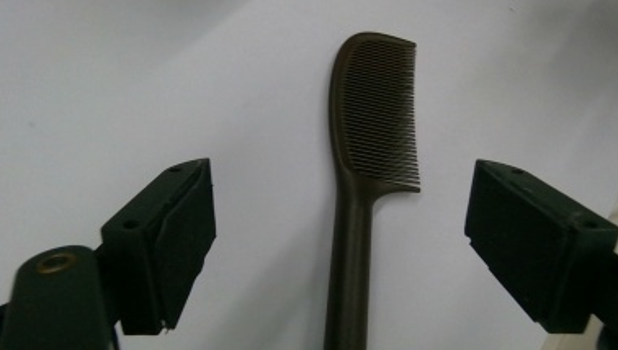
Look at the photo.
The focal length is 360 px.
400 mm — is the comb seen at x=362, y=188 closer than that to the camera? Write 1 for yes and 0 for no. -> 1
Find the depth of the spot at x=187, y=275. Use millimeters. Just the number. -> 84
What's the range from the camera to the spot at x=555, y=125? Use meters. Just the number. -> 0.220
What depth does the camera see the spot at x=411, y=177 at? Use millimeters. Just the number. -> 192
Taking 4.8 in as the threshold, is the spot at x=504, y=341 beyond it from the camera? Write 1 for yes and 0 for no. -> 1
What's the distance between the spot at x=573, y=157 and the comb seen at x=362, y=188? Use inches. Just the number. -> 5.6
